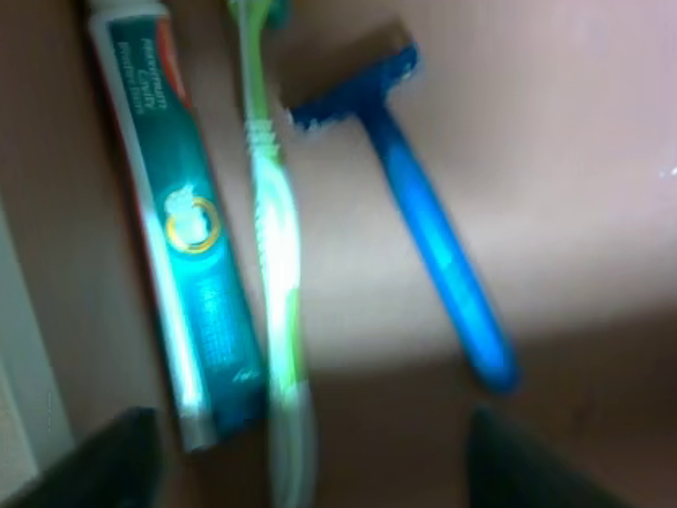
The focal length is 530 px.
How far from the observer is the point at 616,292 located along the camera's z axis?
0.19 meters

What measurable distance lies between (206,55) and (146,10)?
24 mm

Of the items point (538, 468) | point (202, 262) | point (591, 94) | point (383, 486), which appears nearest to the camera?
point (538, 468)

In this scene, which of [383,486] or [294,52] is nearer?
[294,52]

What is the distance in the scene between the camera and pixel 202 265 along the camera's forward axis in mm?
143

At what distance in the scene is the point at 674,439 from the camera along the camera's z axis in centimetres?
19.2

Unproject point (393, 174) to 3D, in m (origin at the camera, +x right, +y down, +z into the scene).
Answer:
(0.016, -0.024, 0.163)

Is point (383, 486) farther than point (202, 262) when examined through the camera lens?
Yes

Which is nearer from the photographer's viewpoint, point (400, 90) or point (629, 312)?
point (400, 90)

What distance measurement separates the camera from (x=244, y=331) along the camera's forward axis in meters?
0.15

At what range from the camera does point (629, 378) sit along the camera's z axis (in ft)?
0.63

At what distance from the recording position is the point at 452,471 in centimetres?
19.3

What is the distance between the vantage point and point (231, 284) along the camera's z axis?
0.493 ft

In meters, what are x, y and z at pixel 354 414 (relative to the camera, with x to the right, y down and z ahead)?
(0.005, 0.055, 0.183)

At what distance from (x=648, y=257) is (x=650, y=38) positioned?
0.07 metres

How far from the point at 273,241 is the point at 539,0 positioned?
0.11 metres

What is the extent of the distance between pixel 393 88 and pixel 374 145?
0.02 m

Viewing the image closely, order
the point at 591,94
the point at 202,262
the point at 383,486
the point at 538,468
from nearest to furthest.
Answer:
1. the point at 538,468
2. the point at 202,262
3. the point at 591,94
4. the point at 383,486

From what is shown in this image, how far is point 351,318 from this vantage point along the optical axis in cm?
17.5

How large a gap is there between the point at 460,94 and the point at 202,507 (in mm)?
158

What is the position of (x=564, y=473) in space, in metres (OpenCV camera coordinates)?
(0.028, 0.028, 0.069)

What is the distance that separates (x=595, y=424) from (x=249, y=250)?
137mm

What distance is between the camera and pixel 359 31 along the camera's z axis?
15.5 cm
